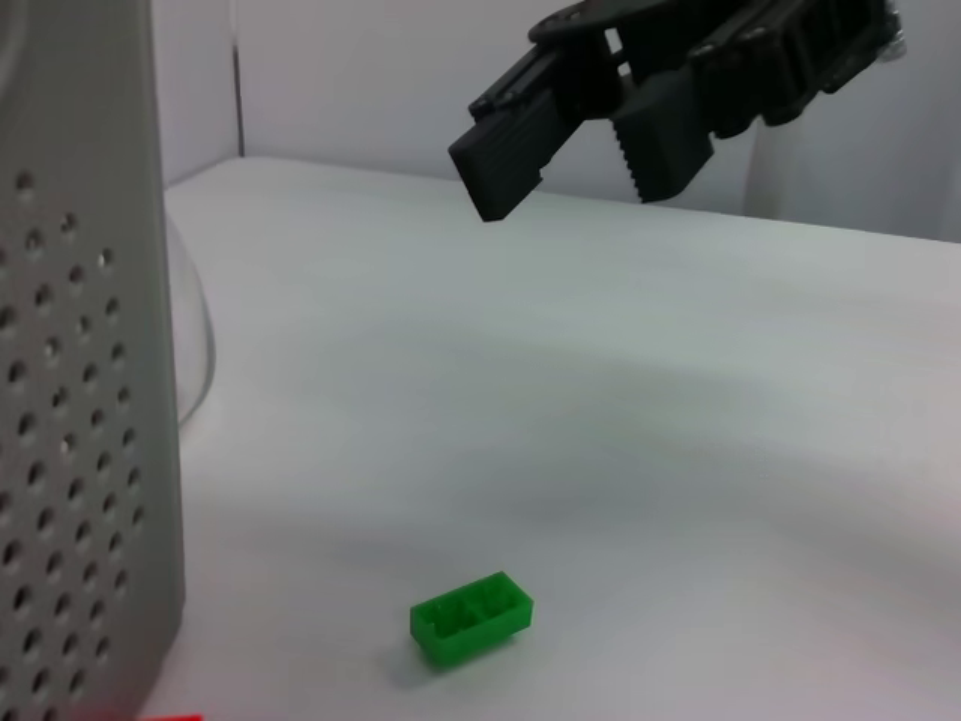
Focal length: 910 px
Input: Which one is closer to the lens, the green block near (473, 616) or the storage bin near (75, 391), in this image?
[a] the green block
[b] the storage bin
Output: [b]
